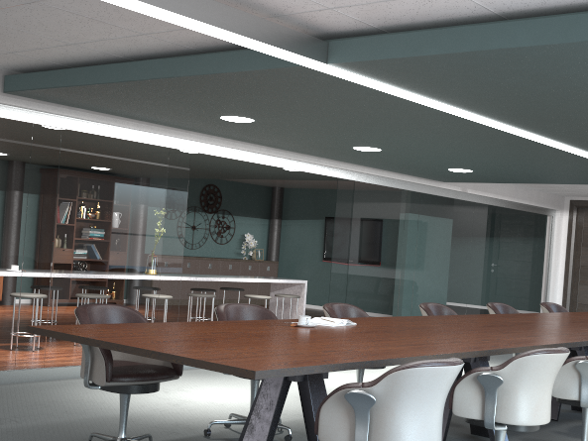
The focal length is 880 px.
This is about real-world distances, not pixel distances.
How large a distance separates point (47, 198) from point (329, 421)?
3.98 metres

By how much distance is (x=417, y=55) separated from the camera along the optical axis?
3.95m

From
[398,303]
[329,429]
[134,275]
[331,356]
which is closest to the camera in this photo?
[329,429]

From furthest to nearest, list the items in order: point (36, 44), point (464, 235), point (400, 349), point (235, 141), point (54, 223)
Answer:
point (464, 235) → point (235, 141) → point (54, 223) → point (36, 44) → point (400, 349)

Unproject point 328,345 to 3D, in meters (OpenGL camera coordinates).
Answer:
(0.16, -0.56, -3.92)

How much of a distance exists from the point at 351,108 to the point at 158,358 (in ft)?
8.89

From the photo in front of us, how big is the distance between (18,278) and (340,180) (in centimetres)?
377

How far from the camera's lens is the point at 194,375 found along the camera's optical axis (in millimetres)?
7378

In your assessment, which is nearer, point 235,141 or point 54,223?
point 54,223

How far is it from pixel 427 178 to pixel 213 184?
6364 mm

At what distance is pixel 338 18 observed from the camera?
13.3 ft

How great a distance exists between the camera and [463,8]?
146 inches

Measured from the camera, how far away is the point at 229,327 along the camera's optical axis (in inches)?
174

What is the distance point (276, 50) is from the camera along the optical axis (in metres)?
4.04

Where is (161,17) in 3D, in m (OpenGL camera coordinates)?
(-0.53, 0.82, -3.62)

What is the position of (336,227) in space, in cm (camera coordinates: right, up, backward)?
(45, -7, -918)

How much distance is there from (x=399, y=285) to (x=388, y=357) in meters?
6.49

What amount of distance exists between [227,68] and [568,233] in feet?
31.0

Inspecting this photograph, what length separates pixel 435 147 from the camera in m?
7.16

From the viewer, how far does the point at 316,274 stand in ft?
53.4

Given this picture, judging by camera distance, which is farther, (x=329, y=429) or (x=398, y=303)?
(x=398, y=303)

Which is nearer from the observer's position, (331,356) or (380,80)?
(331,356)

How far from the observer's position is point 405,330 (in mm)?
4948
